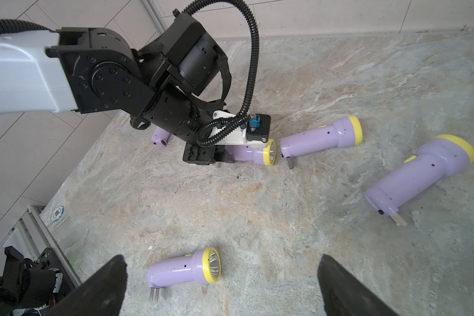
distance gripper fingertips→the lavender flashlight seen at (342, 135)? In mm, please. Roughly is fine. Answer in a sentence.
That's about 297 mm.
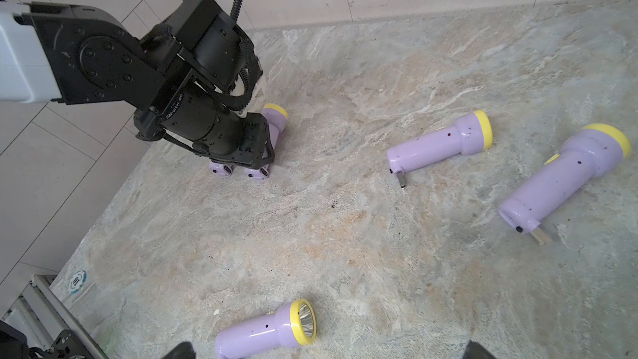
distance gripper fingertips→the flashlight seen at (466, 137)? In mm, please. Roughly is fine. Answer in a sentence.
That's about 308 mm.
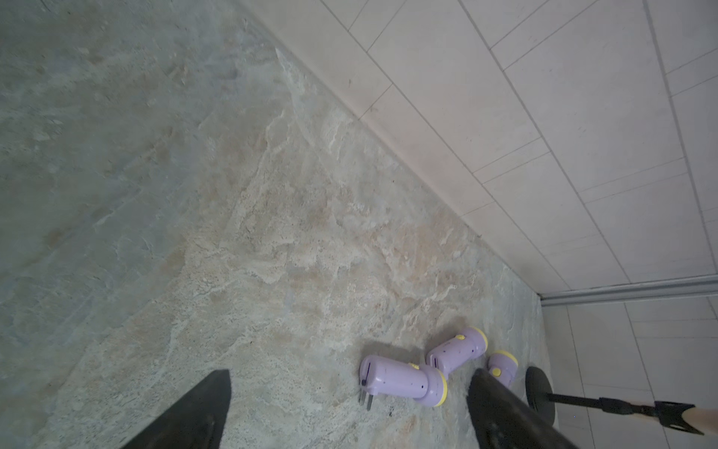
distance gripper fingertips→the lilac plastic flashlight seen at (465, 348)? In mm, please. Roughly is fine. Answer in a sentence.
That's about 361 mm.
